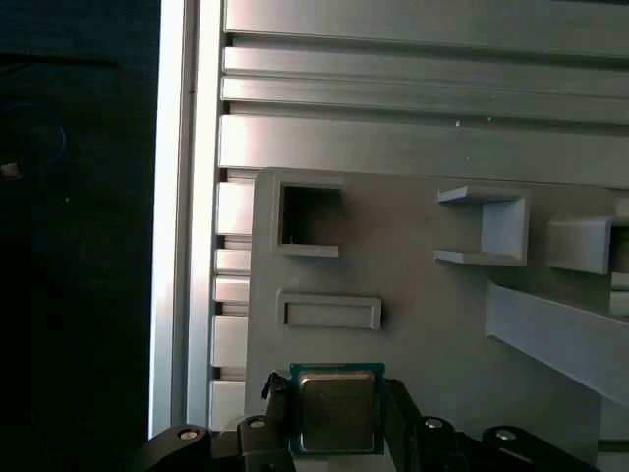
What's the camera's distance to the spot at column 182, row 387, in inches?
Estimated at 9.3in.
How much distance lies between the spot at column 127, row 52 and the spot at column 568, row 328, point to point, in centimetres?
It's about 121.7cm.
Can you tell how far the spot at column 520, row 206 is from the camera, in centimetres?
19.2cm.
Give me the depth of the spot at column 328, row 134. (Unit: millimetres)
Roughly 231mm.
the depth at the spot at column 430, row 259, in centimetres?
Close to 22.9cm.
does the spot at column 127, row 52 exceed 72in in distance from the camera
no
